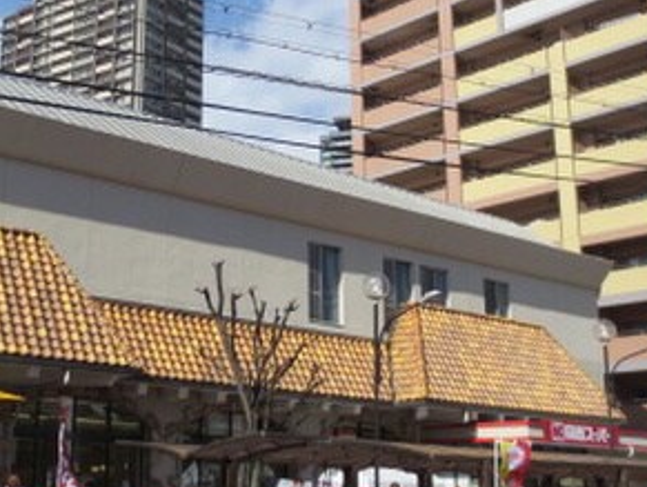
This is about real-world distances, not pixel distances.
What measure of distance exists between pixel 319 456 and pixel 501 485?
2.72 metres

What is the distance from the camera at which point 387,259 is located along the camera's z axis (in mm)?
28957

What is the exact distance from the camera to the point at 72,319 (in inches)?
735

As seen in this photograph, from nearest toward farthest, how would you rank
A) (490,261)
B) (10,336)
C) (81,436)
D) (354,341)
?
(10,336) < (81,436) < (354,341) < (490,261)

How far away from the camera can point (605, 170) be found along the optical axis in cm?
5630

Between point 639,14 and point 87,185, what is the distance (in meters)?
40.5

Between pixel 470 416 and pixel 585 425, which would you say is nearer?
pixel 585 425

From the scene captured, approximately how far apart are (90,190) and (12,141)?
211 cm

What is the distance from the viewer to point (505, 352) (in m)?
28.9

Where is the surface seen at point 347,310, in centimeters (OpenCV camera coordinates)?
(55, 161, 2744)

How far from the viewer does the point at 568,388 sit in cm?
2941

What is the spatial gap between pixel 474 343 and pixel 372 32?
43.1 m

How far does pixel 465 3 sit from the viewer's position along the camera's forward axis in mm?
63522

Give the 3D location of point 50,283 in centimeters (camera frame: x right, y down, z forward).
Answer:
(-475, 71, 1884)

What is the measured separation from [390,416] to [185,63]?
13.4m

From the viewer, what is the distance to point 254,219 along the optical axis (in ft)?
85.1

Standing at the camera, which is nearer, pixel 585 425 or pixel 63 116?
pixel 585 425

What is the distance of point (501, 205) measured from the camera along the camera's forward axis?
59.8 meters

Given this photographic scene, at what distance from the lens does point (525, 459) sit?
54.1 ft

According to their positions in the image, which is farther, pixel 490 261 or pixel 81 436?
pixel 490 261

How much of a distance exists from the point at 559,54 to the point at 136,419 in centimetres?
4140

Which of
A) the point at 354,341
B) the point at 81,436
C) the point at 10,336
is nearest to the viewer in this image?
the point at 10,336

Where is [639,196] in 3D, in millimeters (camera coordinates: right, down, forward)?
(15225, -2369, 56506)
